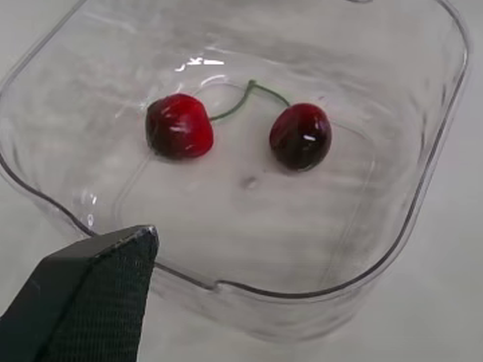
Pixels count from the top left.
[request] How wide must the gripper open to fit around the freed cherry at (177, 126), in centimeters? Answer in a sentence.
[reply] The freed cherry at (177, 126) is approximately 3.0 centimeters in width.
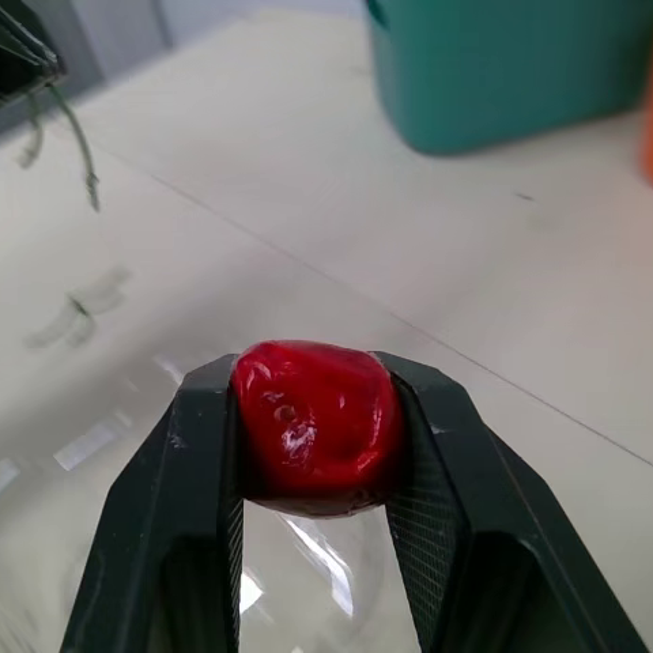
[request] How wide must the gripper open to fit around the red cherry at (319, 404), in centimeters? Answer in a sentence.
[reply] The red cherry at (319, 404) is approximately 2.2 centimeters in width.
